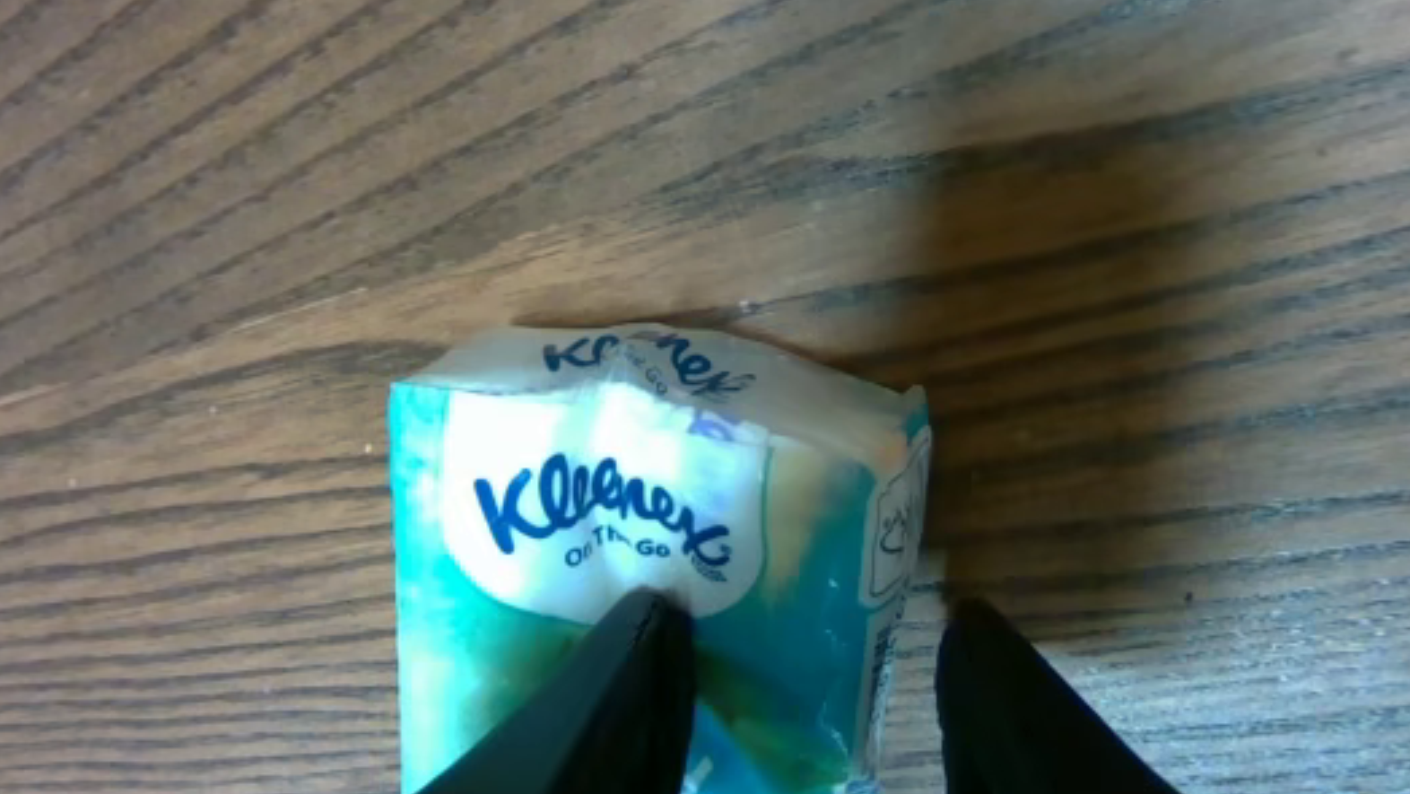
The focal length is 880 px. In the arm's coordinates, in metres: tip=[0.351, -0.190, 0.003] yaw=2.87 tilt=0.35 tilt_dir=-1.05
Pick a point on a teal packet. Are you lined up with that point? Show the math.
Teal packet: pixel (628, 458)
Going straight down, the gripper lands at: (792, 639)
Error right in the picture ~ -0.014 m
Error up in the picture ~ 0.023 m
Picture right, in the arm's axes = (cos(yaw), sin(yaw)) = (cos(2.87), sin(2.87)) = (-0.963, 0.268)
Picture up, in the arm's axes = (-sin(yaw), cos(yaw)) = (-0.268, -0.963)
Move = error right * picture right + error up * picture up = -0.014 * (-0.963, 0.268) + 0.023 * (-0.268, -0.963) = (0.007, -0.026) m
New position = tip + move = (0.351, -0.190) + (0.007, -0.026) = (0.358, -0.216) m
Length of the move = sqrt(0.007**2 + (-0.026)**2) = 0.027 m
Lined up (within 0.02 m)? 0.027 >= 0.02, so no
